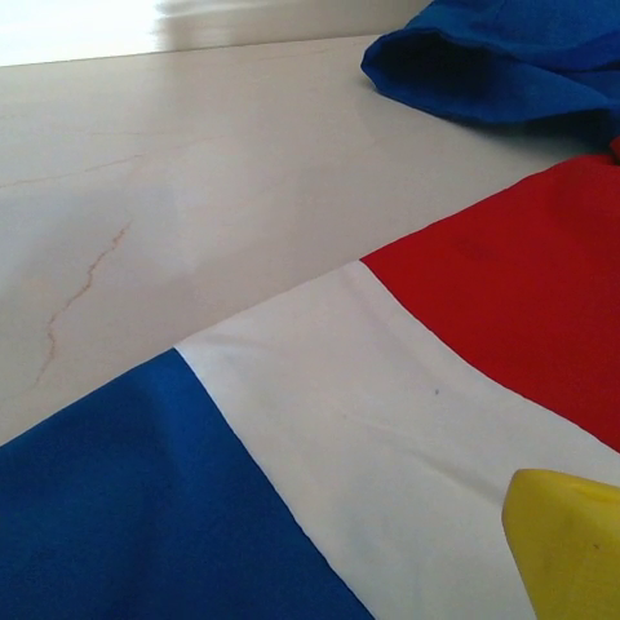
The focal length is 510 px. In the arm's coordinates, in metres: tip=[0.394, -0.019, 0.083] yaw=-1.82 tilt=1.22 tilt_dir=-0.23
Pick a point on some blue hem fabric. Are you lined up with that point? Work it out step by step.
Blue hem fabric: at (138, 510)
Going straight down, the gripper lands at: (256, 592)
Offset right in the image ≈ -0.035 m
Offset up in the image ≈ 0.022 m
Image right, in the arm's axes = (cos(yaw), sin(yaw)) = (cos(-1.82), sin(-1.82)) = (-0.247, -0.969)
Image up, in the arm's axes = (-sin(yaw), cos(yaw)) = (0.969, -0.247)
Move = offset right × image right + offset up × image up = -0.035 × (-0.247, -0.969) + 0.022 × (0.969, -0.247) = (0.030, 0.028) m
New position = tip + move = (0.394, -0.019) + (0.030, 0.028) = (0.424, 0.009) m
Distance to move = √(0.030² + 0.028²) = 0.041 m
Lined up (within 0.02 m)? 0.041 ≥ 0.02, so no
